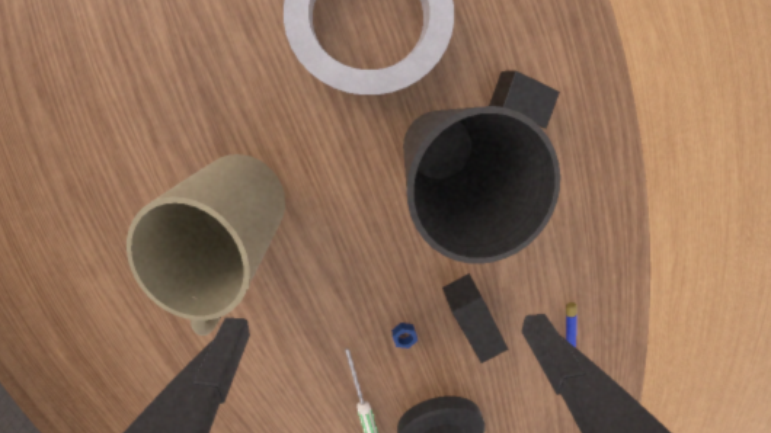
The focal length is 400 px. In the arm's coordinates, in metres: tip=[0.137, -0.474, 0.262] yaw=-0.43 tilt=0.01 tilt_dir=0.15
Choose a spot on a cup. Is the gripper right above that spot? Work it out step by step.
Cup: pixel (479, 182)
Where the gripper would land: (372, 194)
Gap right in the image ≈ 0.068 m
Gap up in the image ≈ 0.019 m
Image right, in the arm's axes = (cos(yaw), sin(yaw)) = (cos(-0.43), sin(-0.43)) = (0.909, -0.417)
Image up, in the arm's axes = (-sin(yaw), cos(yaw)) = (0.417, 0.909)
Move = gap right · image right + gap up · image up = 0.068 · (0.909, -0.417) + 0.019 · (0.417, 0.909) = (0.070, -0.011) m
New position = tip + move = (0.137, -0.474) + (0.070, -0.011) = (0.207, -0.485) m
Length of the move = √(0.070² + (-0.011)²) = 0.071 m
Lined up (within 0.02 m)? 0.071 ≥ 0.02, so no
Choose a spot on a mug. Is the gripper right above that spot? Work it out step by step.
Mug: pixel (198, 246)
Where the gripper would land: (372, 194)
Gap right in the image ≈ -0.121 m
Gap up in the image ≈ -0.027 m
Image right, in the arm's axes = (cos(yaw), sin(yaw)) = (cos(-0.43), sin(-0.43)) = (0.909, -0.417)
Image up, in the arm's axes = (-sin(yaw), cos(yaw)) = (0.417, 0.909)
Move = gap right · image right + gap up · image up = -0.121 · (0.909, -0.417) + (-0.027) · (0.417, 0.909) = (-0.121, 0.026) m
New position = tip + move = (0.137, -0.474) + (-0.121, 0.026) = (0.016, -0.448) m
Length of the move = √((-0.121)² + 0.026²) = 0.124 m
Lined up (within 0.02 m)? 0.124 ≥ 0.02, so no
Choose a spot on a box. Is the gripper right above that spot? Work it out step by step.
Box: pixel (474, 318)
Where the gripper would land: (372, 194)
Gap right in the image ≈ 0.076 m
Gap up in the image ≈ -0.085 m
Image right, in the arm's axes = (cos(yaw), sin(yaw)) = (cos(-0.43), sin(-0.43)) = (0.909, -0.417)
Image up, in the arm's axes = (-sin(yaw), cos(yaw)) = (0.417, 0.909)
Move = gap right · image right + gap up · image up = 0.076 · (0.909, -0.417) + (-0.085) · (0.417, 0.909) = (0.034, -0.109) m
New position = tip + move = (0.137, -0.474) + (0.034, -0.109) = (0.171, -0.583) m
Length of the move = √(0.034² + (-0.109)²) = 0.114 m
Lined up (within 0.02 m)? 0.114 ≥ 0.02, so no
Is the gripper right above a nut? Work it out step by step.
Nut: pixel (405, 340)
Where the gripper would land: (372, 194)
Gap right in the image ≈ 0.030 m
Gap up in the image ≈ -0.128 m
Image right, in the arm's axes = (cos(yaw), sin(yaw)) = (cos(-0.43), sin(-0.43)) = (0.909, -0.417)
Image up, in the arm's axes = (-sin(yaw), cos(yaw)) = (0.417, 0.909)
Move = gap right · image right + gap up · image up = 0.030 · (0.909, -0.417) + (-0.128) · (0.417, 0.909) = (-0.026, -0.129) m
New position = tip + move = (0.137, -0.474) + (-0.026, -0.129) = (0.111, -0.603) m
Length of the move = √((-0.026)² + (-0.129)²) = 0.132 m
Lined up (within 0.02 m)? 0.132 ≥ 0.02, so no
